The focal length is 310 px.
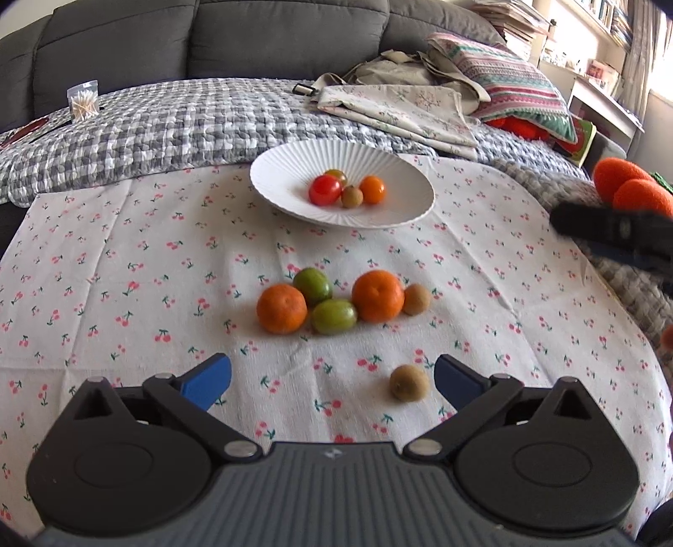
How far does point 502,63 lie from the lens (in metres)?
0.578

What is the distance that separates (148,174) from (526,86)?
33.22 inches

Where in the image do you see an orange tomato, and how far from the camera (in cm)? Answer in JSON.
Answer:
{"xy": [372, 189], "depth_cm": 35.4}

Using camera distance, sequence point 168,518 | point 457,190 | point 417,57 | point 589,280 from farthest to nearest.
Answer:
point 417,57 > point 457,190 > point 589,280 > point 168,518

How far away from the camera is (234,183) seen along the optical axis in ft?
1.247

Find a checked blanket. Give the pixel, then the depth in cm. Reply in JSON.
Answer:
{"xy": [177, 122], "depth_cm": 39.3}

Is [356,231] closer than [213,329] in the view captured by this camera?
No

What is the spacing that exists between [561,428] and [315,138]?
1.545ft

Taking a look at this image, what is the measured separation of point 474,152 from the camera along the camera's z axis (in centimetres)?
50.1

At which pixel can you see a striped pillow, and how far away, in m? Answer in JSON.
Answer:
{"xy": [513, 80], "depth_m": 0.560}

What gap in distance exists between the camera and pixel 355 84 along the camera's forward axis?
66.1 centimetres

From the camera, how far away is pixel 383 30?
0.749 metres

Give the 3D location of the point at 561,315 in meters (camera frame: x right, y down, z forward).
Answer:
(0.254, 0.037, 0.277)

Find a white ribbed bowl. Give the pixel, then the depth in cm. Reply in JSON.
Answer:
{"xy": [290, 177], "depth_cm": 37.1}

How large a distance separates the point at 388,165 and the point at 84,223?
1.354 feet

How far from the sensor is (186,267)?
273mm

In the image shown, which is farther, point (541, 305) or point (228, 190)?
point (228, 190)

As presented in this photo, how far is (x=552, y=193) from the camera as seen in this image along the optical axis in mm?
409

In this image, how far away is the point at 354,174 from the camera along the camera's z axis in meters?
0.404

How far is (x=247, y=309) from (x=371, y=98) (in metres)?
0.560

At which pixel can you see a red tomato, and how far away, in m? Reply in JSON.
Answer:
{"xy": [324, 190], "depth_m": 0.343}

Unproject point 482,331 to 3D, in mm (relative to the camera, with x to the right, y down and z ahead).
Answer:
(135, 44, 256)

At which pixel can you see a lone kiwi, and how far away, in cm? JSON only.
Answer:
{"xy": [409, 382], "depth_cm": 19.7}
